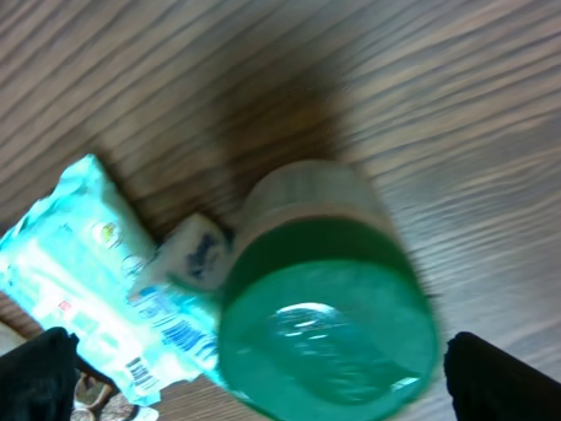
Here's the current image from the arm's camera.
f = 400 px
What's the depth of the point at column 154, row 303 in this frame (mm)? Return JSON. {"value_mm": 147}
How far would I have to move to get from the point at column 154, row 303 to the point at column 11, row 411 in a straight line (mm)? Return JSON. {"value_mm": 75}
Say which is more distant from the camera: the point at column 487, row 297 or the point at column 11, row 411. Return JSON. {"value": "point at column 487, row 297"}
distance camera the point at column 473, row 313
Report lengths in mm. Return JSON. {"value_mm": 213}
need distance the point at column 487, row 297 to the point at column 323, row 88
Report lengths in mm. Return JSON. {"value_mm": 138}
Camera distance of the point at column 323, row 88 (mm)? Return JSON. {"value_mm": 165}
